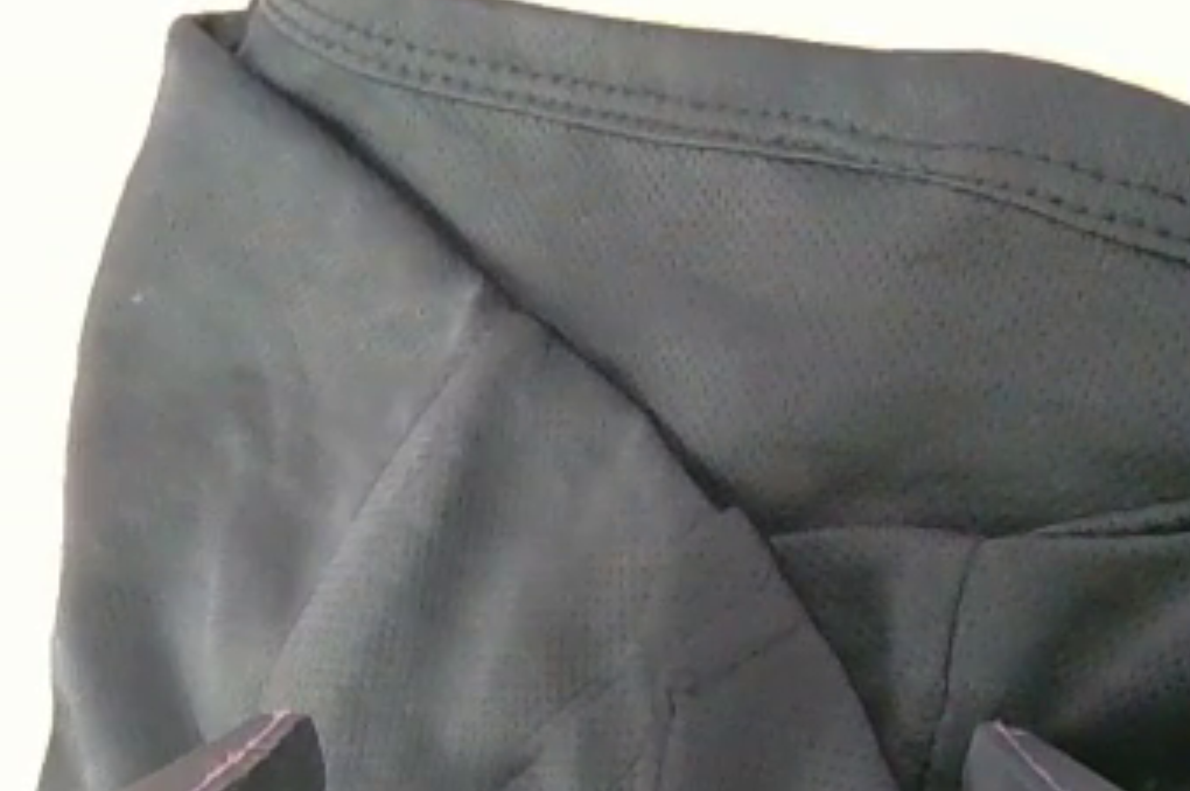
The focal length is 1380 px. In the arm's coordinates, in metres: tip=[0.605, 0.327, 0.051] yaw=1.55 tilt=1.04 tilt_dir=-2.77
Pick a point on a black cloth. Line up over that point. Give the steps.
Black cloth: pixel (659, 425)
Spot straight below the gripper: (707, 736)
Error right in the image ≈ -0.013 m
Error up in the image ≈ 0.040 m
Image right, in the arm's axes = (cos(yaw), sin(yaw)) = (cos(1.55), sin(1.55)) = (0.021, 1.000)
Image up, in the arm's axes = (-sin(yaw), cos(yaw)) = (-1.000, 0.021)
Move = error right × image right + error up × image up = -0.013 × (0.021, 1.000) + 0.040 × (-1.000, 0.021) = (-0.040, -0.012) m
Target = tip + move = (0.605, 0.327) + (-0.040, -0.012) = (0.565, 0.315) m
Length of the move = √((-0.040)² + (-0.012)²) = 0.042 m
Already lined up (within 0.02 m)? 0.042 ≥ 0.02, so no
